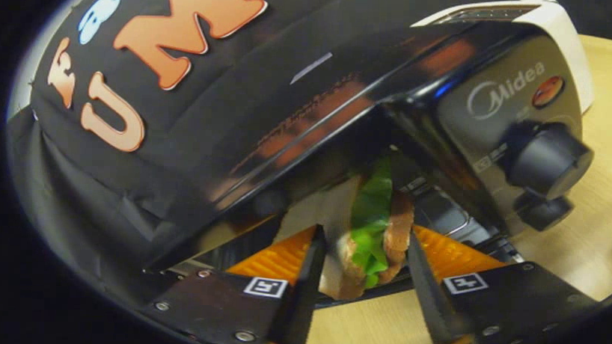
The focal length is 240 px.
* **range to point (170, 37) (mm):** 442
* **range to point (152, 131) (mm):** 624
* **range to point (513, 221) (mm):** 101
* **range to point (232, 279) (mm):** 82
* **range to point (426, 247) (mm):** 102
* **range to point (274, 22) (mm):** 438
